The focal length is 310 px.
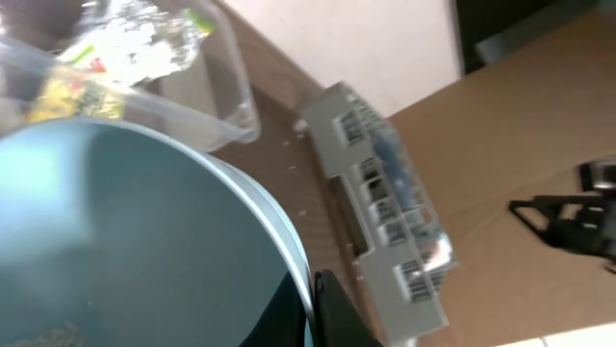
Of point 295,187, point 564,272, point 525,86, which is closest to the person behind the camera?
point 295,187

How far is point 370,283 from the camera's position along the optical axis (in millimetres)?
537

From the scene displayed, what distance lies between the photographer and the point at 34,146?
0.098 m

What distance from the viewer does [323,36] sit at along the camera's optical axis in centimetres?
68.8

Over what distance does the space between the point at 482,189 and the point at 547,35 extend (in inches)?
20.07

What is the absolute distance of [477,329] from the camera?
96.9 centimetres

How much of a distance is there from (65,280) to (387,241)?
1.560ft

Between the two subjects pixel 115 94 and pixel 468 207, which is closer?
pixel 115 94

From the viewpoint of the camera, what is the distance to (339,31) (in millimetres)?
692

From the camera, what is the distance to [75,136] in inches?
4.02

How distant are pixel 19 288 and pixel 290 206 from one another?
320 mm

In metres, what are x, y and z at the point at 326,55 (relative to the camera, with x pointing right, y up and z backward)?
(0.039, 0.283, -0.748)

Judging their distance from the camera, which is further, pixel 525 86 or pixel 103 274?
pixel 525 86

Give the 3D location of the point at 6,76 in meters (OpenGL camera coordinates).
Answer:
(-0.120, 0.038, -0.122)

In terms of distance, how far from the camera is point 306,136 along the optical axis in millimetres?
582

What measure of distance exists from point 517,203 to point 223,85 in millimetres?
452

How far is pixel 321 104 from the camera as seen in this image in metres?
0.604
